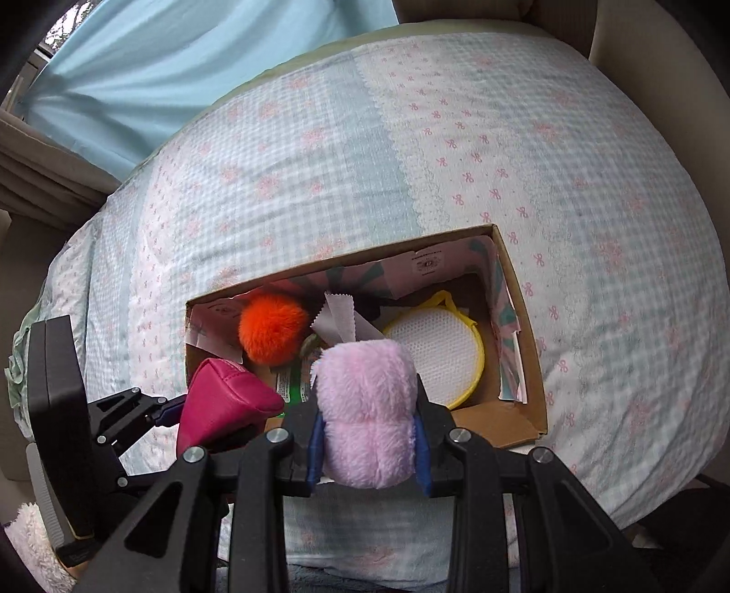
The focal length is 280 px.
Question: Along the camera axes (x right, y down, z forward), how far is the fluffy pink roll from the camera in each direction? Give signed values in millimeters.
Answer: 0, 25, 95

